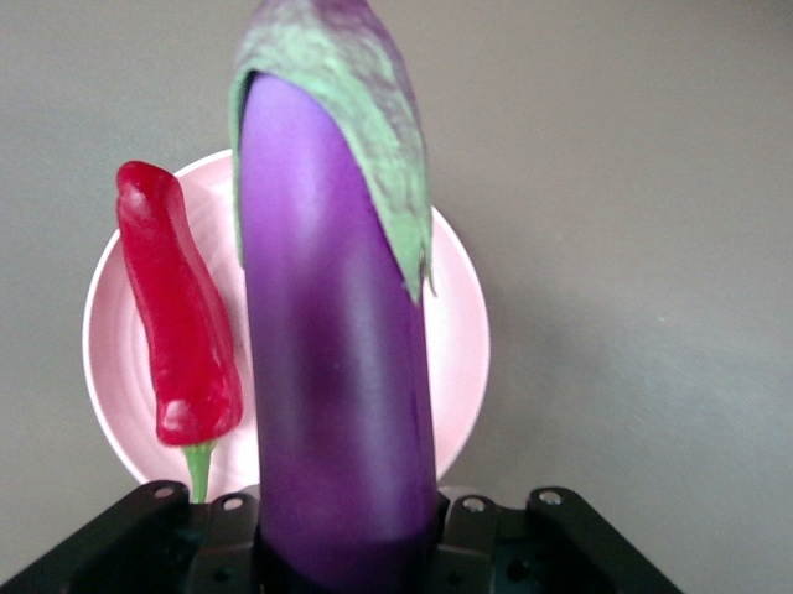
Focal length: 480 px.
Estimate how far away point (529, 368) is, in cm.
26.3
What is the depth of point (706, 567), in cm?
27.0
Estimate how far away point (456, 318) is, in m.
0.245
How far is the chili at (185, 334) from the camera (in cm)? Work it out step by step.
Real size ≈ 14.5 cm
Edge pixels: (154, 165), (209, 465)
Size in the image = √((209 − 154)² + (465 − 165)²) = 305 px
Depth = focal length × real size ÷ size in the image = 480 × 14.5 ÷ 305 = 22.8 cm
